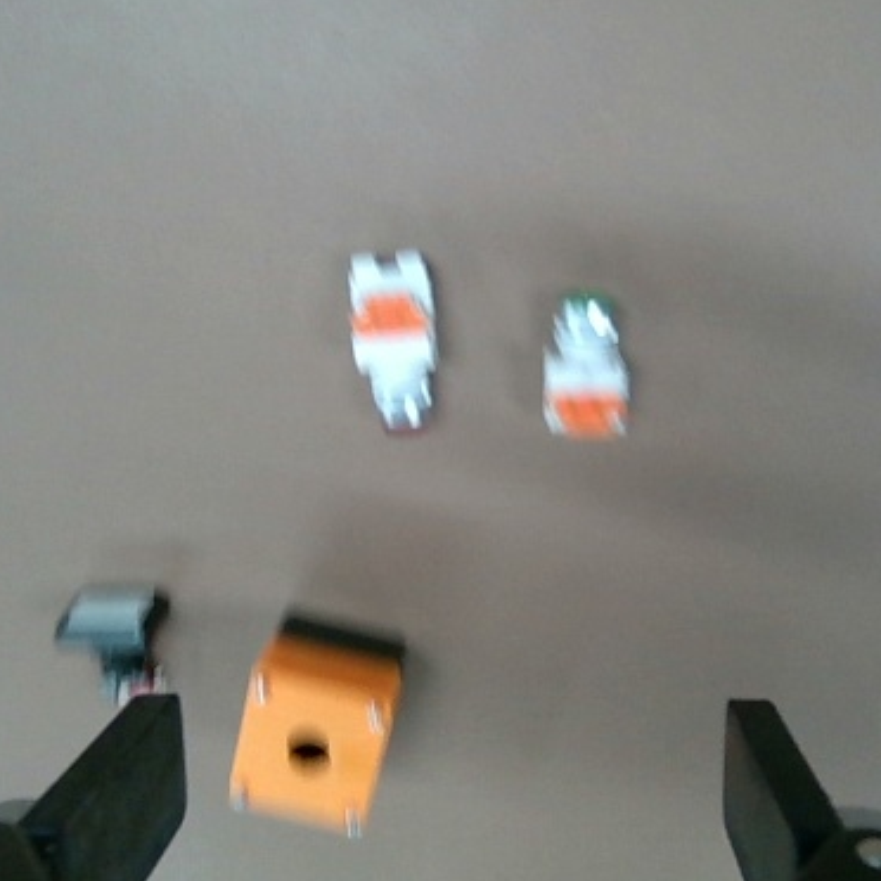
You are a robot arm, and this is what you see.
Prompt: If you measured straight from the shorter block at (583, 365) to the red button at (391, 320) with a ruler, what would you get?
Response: Around 9.3 centimetres.

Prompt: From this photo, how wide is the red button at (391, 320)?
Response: It's about 4.0 centimetres across.

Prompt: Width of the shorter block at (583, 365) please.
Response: Maybe 3.9 centimetres.

